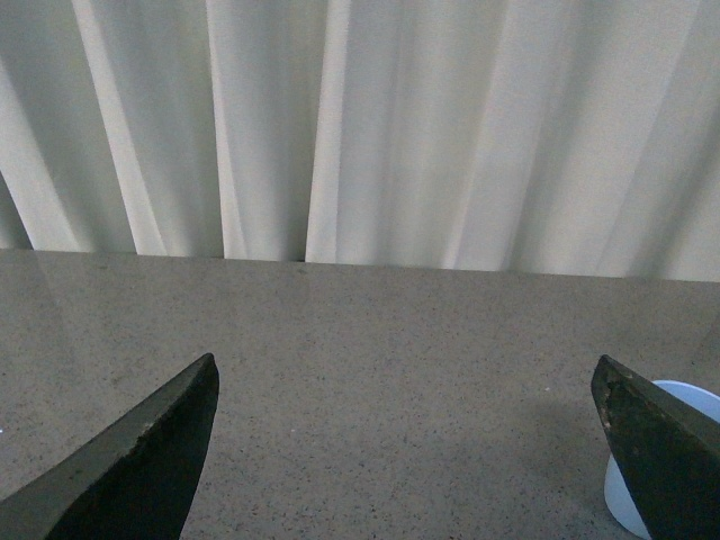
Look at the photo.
Question: Find the distance between the surface at (x=80, y=465) and the camera.
Answer: about 2.6 inches

Question: In the actual world, the surface at (x=699, y=45) is how far from the surface at (x=295, y=459)?
Answer: about 23.9 inches

Question: If you stretched a string from the surface at (x=146, y=297) straight to the surface at (x=667, y=150), how long would it be?
Answer: about 27.2 inches

